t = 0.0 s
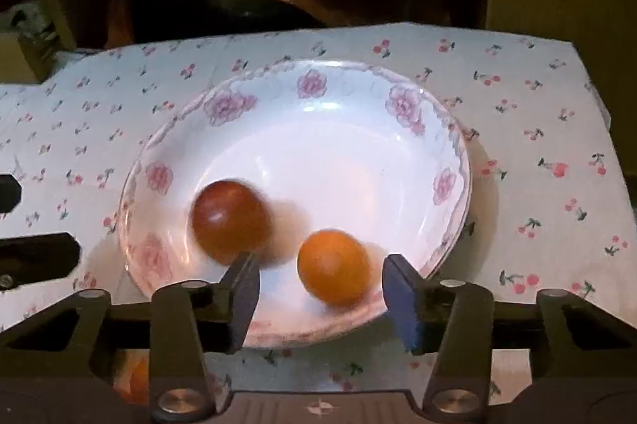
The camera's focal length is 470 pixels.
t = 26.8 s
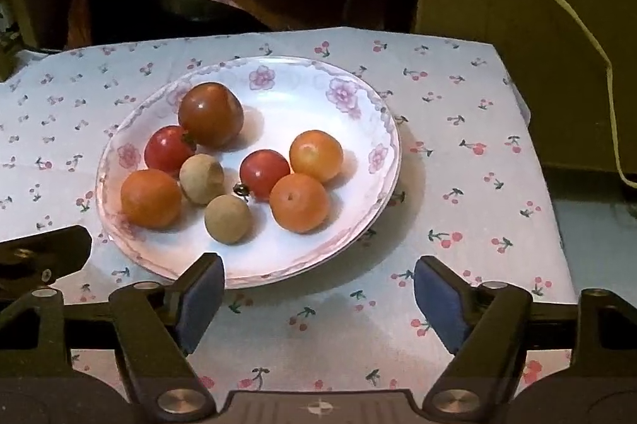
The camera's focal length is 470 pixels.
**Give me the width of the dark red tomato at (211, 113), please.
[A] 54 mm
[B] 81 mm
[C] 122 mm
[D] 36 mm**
D

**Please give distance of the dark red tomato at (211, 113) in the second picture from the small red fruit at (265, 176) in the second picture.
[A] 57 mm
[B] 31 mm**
A

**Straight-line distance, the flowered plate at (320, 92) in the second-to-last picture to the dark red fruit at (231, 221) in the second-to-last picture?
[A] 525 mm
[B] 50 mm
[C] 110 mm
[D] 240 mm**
C

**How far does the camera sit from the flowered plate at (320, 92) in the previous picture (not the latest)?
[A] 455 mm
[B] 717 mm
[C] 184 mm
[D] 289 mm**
D

